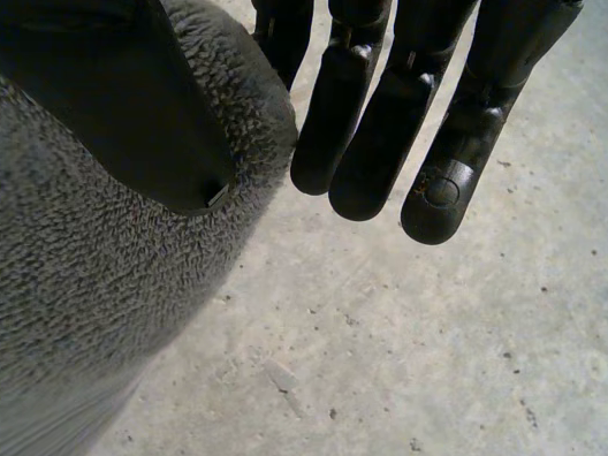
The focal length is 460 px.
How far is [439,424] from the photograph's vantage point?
55.7 centimetres

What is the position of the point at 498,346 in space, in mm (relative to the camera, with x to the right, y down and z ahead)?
(264, 161, 621)

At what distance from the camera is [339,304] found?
0.578 metres

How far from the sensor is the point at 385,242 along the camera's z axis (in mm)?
632

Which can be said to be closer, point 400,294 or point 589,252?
point 400,294

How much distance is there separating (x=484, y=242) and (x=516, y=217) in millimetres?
84

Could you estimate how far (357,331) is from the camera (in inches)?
22.50

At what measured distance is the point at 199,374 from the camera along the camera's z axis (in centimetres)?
50.1

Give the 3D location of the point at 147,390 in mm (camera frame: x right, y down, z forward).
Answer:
(-168, 175, 480)

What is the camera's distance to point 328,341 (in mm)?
556

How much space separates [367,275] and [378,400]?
15.5cm

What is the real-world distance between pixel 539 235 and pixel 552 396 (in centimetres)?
24.1

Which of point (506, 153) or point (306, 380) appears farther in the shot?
point (506, 153)

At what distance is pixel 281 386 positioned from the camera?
0.521 metres

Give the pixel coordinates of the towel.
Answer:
[32, 305]

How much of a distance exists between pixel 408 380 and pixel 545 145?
499mm

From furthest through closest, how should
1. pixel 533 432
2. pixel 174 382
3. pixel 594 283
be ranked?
1. pixel 594 283
2. pixel 533 432
3. pixel 174 382

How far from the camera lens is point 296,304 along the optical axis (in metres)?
0.562
